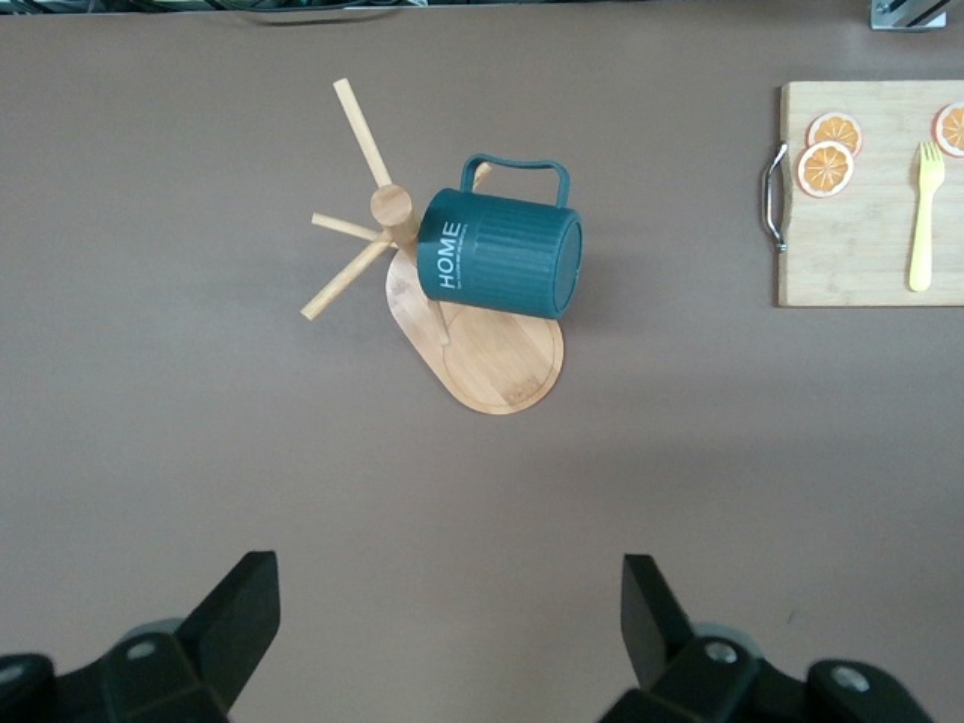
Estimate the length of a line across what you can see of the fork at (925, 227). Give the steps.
Real span ≈ 15.8 cm
Edges: (921, 290), (933, 141)
Span in the image = √((933 − 921)² + (290 − 141)²) = 149 px
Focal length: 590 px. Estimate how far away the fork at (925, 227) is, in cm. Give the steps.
Depth = focal length × real span ÷ span in the image = 590 × 15.8 ÷ 149 = 62.6 cm
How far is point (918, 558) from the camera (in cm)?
65.9
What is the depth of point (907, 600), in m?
0.661
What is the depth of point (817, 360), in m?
0.646
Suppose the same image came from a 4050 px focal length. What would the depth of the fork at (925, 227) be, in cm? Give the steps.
Depth = focal length × real span ÷ span in the image = 4050 × 15.8 ÷ 149 = 429.5 cm
